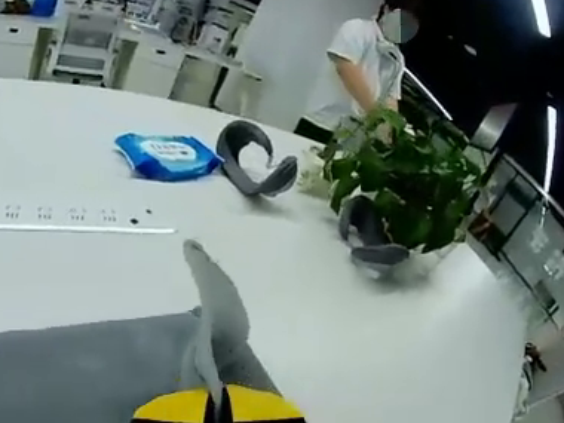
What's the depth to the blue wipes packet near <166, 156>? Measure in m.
Approx. 0.505 m
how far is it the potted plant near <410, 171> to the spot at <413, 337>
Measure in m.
Approx. 0.310 m
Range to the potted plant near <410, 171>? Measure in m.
Approx. 0.585 m
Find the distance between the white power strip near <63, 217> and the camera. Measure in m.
Approx. 0.307 m
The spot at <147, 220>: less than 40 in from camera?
Yes
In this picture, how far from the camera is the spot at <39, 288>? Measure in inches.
Approx. 8.7 in
